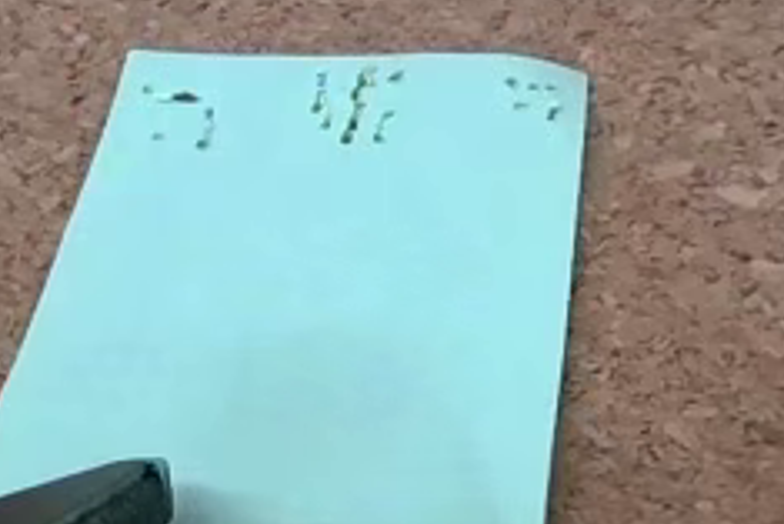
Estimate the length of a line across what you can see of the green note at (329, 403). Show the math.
Actual size ≈ 4.9 cm
Edge pixels: (10, 374), (555, 425)
Apparent size = √((555 − 10)² + (425 − 374)²) = 547 px
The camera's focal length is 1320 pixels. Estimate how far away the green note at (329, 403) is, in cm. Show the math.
Depth = focal length × actual size ÷ apparent size = 1320 × 4.9 ÷ 547 = 11.8 cm
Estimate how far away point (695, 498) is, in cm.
10.8
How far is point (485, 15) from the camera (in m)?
0.140
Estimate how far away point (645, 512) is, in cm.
10.8
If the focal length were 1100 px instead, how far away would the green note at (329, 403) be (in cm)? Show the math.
Depth = focal length × actual size ÷ apparent size = 1100 × 4.9 ÷ 547 = 9.9 cm
